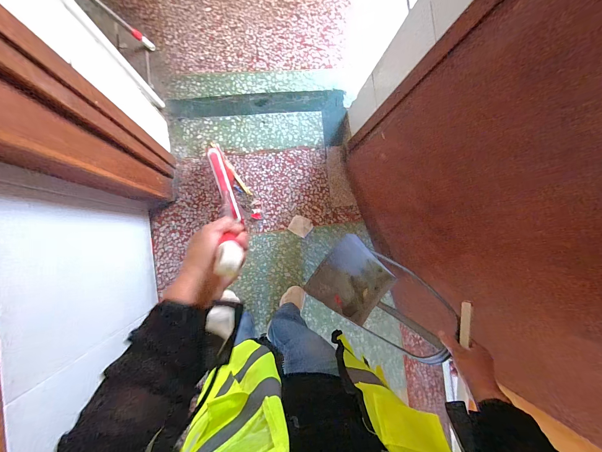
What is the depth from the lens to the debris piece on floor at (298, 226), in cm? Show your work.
Opposite edges: (291, 219), (311, 231)
True size across the view ≈ 10.6 cm
Apparent size = √((311 − 291)² + (231 − 219)²) = 23 px
Focal length ≈ 260 px
Depth = focal length × true size / apparent size = 260 × 10.6 / 23 = 119.8 cm
